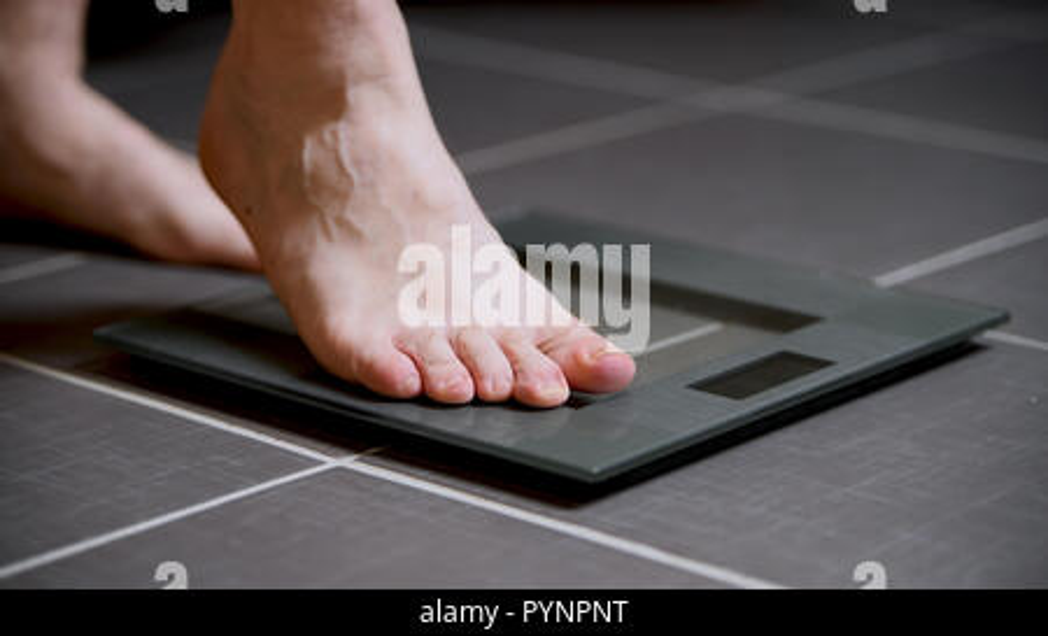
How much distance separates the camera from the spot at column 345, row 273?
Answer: Around 1183 mm.
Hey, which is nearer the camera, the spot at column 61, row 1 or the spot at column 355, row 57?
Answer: The closer one is the spot at column 355, row 57.
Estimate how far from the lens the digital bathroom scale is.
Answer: Around 1137 mm.
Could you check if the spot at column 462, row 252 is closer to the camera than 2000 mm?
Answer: Yes.
